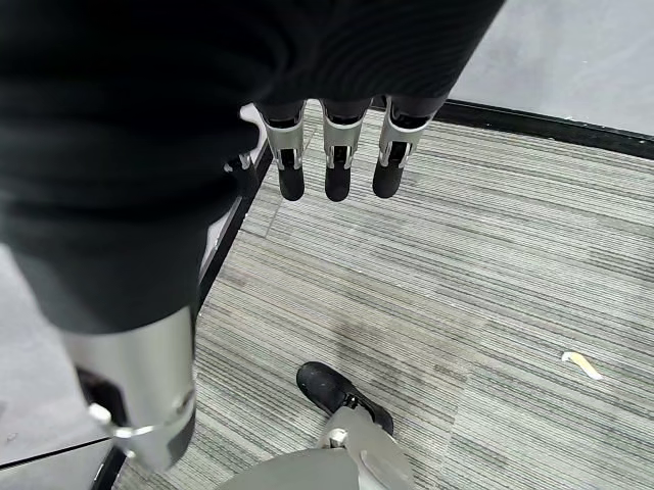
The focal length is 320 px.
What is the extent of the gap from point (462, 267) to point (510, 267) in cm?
8.1

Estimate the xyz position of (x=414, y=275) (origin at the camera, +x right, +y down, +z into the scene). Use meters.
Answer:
(0.203, 0.028, 0.631)

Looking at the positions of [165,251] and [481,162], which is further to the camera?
[481,162]

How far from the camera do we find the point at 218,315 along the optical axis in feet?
2.357

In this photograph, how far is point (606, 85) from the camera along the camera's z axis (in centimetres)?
49.7

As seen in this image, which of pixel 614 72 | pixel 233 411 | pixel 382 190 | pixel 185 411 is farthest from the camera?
pixel 233 411

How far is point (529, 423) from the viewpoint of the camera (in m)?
0.513

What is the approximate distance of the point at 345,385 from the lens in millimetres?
568

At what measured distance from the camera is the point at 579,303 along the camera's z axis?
548 mm

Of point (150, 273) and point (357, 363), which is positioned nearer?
point (150, 273)

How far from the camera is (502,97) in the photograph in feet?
1.978

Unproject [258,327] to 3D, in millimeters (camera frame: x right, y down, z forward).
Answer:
(-112, 141, 682)

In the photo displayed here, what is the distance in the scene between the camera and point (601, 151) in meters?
0.614

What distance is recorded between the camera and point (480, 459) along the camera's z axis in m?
0.513

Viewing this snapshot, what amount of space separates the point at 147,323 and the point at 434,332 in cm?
59.5

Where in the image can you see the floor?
(489, 305)

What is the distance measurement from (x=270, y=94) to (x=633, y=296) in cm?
71.9

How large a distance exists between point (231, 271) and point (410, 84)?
703mm
